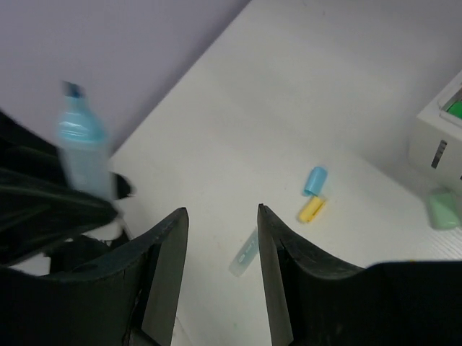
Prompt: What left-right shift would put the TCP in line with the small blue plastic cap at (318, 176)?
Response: Right: 12.9cm

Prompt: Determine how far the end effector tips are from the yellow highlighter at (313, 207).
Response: 27.5cm

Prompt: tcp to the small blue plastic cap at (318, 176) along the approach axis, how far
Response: 17.7cm

